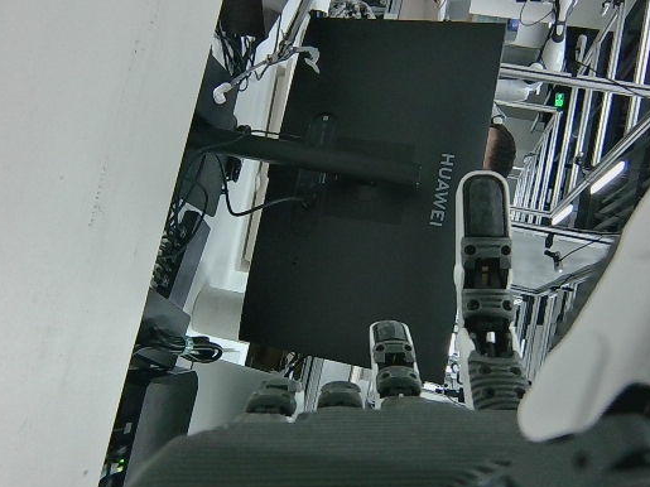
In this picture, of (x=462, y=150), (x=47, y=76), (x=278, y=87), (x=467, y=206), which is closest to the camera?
(x=467, y=206)

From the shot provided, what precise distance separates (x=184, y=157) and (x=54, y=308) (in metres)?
0.28

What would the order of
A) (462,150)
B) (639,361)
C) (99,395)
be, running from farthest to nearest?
(462,150)
(99,395)
(639,361)

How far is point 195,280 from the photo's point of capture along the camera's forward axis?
86.0 cm

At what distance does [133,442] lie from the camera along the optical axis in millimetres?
789

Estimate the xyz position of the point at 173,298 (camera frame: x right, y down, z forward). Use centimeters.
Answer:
(-20.0, 7.3, 78.4)

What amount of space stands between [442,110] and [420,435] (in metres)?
0.76

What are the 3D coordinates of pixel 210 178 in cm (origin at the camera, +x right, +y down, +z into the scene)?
(-16.0, -9.1, 83.0)

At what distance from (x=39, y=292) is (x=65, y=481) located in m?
0.21

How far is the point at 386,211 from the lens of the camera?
81.4 cm

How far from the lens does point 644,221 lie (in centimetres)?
8.1

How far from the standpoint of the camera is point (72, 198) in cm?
49.7

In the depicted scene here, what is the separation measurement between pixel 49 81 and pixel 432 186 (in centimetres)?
49.8

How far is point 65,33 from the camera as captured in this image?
453 millimetres

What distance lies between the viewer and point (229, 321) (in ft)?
2.89

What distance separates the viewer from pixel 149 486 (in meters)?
0.09

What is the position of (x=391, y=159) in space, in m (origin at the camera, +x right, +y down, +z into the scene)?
(0.090, -0.113, 0.785)

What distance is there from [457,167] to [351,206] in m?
0.16

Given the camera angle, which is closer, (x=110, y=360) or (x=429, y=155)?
(x=110, y=360)

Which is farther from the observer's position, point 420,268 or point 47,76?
point 420,268

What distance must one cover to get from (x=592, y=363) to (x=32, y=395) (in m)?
0.51

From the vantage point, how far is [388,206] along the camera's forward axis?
814 millimetres

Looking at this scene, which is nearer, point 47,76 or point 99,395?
point 47,76
